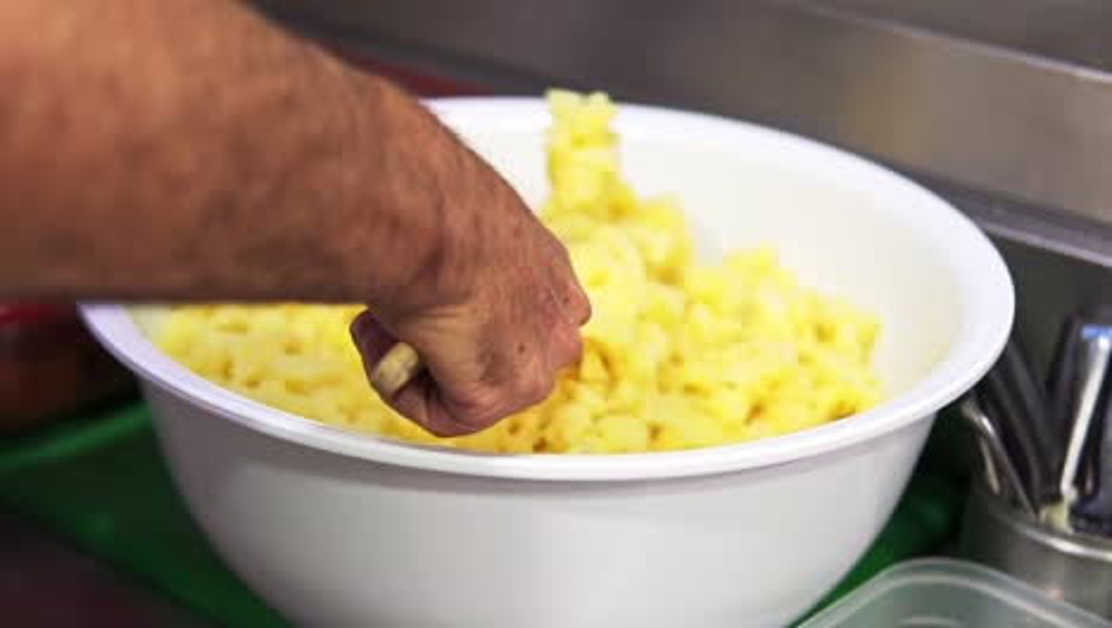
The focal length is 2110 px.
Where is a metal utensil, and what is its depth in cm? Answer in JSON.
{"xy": [1020, 419], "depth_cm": 105.9}
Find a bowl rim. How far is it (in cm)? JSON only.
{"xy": [642, 467], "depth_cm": 86.4}
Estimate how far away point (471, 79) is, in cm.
135.1
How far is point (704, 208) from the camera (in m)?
1.152
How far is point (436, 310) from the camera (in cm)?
78.9
